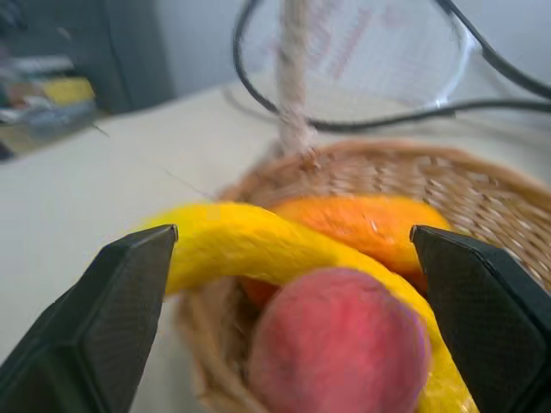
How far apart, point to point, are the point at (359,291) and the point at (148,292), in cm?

approx. 7.6 centimetres

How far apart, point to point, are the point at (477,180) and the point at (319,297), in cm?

approx. 17.4 centimetres

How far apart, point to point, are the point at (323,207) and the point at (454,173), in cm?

approx. 10.7 centimetres

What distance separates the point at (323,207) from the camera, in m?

approx. 0.207 metres

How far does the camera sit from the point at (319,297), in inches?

approx. 4.8 inches

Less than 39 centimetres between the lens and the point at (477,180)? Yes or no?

yes

